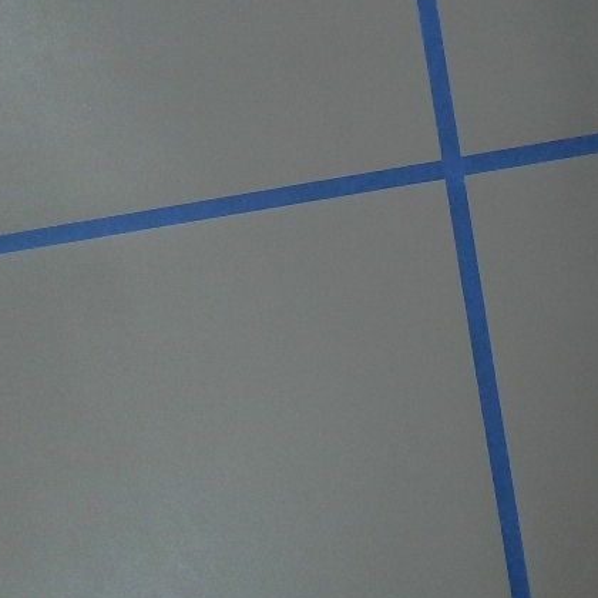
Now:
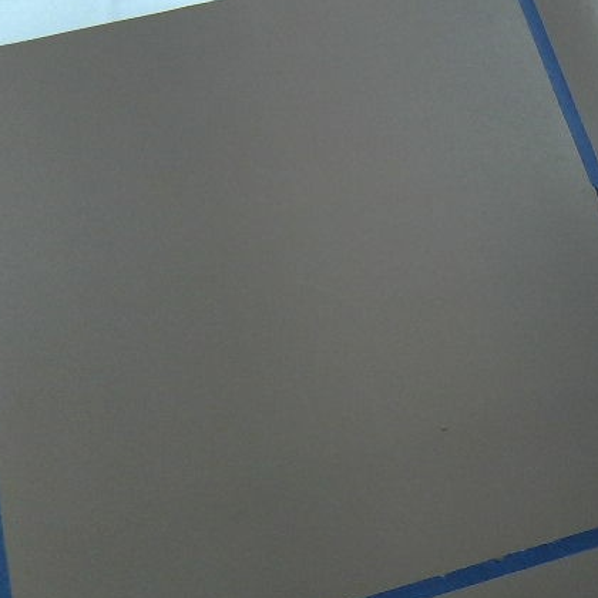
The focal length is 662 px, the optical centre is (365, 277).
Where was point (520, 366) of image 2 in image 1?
out of view
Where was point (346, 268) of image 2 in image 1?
out of view
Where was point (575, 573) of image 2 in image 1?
out of view
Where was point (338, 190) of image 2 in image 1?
out of view
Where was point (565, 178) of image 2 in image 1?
out of view
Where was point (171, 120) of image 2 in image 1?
out of view
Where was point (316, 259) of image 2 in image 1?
out of view
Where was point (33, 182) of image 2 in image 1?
out of view
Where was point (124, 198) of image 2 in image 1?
out of view
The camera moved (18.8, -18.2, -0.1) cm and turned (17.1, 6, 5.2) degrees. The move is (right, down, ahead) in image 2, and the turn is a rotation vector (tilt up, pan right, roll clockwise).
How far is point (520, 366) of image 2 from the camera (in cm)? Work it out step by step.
Match in image 1: out of view, so can't triangulate
Depth ≈ 40.2 cm
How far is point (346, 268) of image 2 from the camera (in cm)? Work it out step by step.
Match in image 1: out of view, so can't triangulate
Depth ≈ 41.5 cm
